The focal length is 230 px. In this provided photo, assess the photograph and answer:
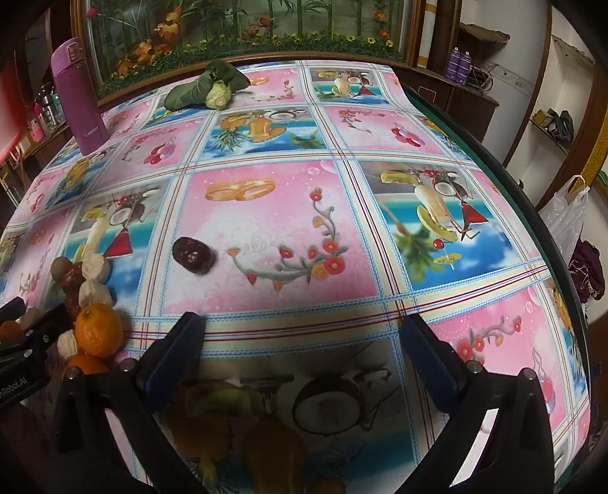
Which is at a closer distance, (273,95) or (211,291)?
(211,291)

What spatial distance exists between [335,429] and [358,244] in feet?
0.340

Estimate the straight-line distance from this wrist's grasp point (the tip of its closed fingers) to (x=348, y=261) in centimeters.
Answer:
4.0

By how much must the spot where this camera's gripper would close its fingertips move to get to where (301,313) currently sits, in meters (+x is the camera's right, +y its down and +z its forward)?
(-0.001, -0.005, -0.015)

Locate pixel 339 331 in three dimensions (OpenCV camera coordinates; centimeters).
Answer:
(1.9, 4.0, 10.8)

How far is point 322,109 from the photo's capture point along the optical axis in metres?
0.269

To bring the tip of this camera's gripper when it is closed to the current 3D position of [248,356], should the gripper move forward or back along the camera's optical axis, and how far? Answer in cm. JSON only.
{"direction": "back", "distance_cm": 2.9}

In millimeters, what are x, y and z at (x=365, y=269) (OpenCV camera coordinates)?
(37, 11, 129)

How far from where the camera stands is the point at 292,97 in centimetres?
30.1

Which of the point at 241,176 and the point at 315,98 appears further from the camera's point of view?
the point at 315,98

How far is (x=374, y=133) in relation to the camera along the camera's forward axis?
23.0 centimetres

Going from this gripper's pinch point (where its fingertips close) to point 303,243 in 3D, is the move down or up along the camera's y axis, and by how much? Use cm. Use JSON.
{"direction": "up", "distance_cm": 4.1}

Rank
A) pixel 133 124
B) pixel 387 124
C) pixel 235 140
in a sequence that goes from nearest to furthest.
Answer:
pixel 235 140 → pixel 387 124 → pixel 133 124

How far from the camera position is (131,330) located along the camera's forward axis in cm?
10.2

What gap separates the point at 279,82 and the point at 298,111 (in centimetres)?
12.5

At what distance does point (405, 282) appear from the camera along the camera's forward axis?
0.124 m

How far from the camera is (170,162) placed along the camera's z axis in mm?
195

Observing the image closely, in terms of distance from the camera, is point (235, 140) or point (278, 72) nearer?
point (235, 140)

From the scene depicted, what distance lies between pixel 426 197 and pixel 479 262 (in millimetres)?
68

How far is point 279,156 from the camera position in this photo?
0.194 m

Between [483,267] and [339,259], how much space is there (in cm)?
10.8

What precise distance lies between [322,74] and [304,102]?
11.1 cm

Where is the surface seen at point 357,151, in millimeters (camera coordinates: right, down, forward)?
(53, -93, 203)

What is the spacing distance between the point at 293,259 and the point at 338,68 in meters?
0.397

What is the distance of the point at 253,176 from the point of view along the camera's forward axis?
0.176 m

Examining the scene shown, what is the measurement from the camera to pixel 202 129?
0.779 ft

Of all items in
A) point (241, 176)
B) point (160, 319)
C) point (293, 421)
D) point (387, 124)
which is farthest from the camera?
point (387, 124)
